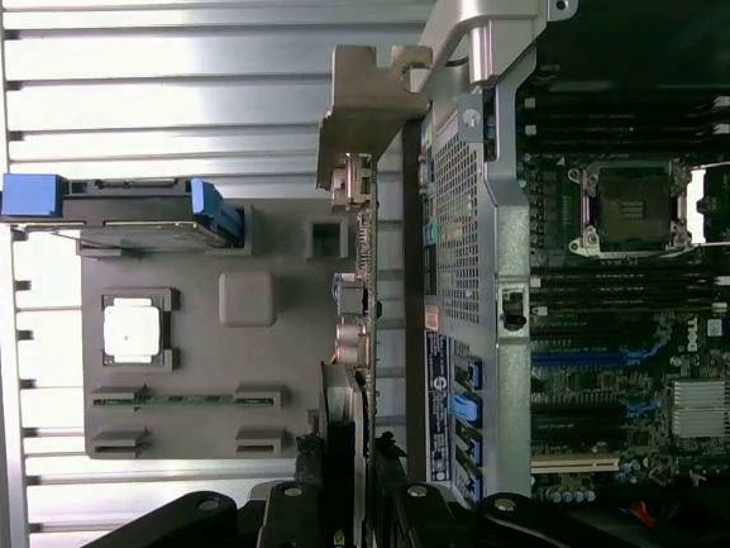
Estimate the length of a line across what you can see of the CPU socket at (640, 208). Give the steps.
Actual size ≈ 8.2 cm
Opposite edges: (581, 211), (686, 207)
Size in the image = √((686 − 581)² + (211 − 207)²) = 105 px
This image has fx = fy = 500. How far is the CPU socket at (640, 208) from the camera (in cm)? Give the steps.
Distance from the camera = focal length × actual size / size in the image = 500 × 8.2 / 105 = 39.0 cm
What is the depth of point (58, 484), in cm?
40.9
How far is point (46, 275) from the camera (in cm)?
40.2
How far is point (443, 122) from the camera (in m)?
0.325
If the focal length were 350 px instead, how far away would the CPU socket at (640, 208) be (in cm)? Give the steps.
Distance from the camera = focal length × actual size / size in the image = 350 × 8.2 / 105 = 27.3 cm
